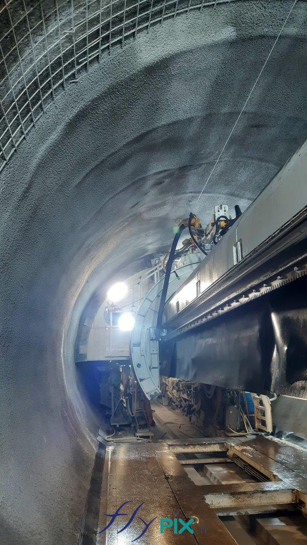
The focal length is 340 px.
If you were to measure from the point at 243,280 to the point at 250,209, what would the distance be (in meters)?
0.45

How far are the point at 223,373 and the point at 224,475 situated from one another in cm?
179

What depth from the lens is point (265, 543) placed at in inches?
108

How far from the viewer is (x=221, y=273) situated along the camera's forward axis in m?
2.64

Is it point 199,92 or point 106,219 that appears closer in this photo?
point 199,92

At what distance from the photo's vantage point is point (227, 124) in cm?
339

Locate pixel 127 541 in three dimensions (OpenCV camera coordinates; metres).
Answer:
(-0.18, 1.79, 2.27)

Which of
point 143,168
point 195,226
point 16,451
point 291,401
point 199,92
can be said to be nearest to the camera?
point 16,451

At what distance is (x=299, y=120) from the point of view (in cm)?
332

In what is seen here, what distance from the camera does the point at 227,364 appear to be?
9.42 feet

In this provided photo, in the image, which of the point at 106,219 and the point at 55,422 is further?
the point at 106,219

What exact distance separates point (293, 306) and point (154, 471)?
263 cm

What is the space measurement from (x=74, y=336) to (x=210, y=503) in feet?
10.9

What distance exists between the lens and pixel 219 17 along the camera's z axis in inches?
92.3

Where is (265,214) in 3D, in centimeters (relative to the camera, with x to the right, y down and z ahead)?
(61, -32, 188)

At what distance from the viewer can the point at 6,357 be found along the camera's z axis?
7.36 feet

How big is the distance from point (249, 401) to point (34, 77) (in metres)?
6.15

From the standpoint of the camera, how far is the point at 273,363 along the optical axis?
2027 millimetres

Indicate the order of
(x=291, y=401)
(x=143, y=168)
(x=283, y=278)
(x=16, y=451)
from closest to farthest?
(x=283, y=278)
(x=16, y=451)
(x=143, y=168)
(x=291, y=401)

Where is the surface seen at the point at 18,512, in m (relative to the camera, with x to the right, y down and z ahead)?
(-0.83, 1.47, 2.09)

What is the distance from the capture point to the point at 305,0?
238 cm

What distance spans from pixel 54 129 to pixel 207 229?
242 cm
